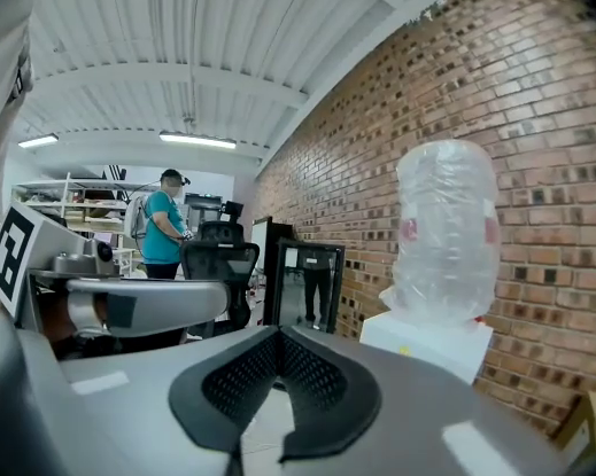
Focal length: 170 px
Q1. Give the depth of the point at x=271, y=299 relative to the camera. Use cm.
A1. About 123.9 centimetres.

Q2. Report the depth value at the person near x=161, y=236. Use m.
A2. About 1.162 metres.

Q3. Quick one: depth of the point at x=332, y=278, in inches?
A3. About 36.5 inches.

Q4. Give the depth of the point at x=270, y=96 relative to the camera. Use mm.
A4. About 1625 millimetres.

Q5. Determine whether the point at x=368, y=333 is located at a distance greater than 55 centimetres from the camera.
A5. No.

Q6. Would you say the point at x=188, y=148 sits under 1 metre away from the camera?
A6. No.

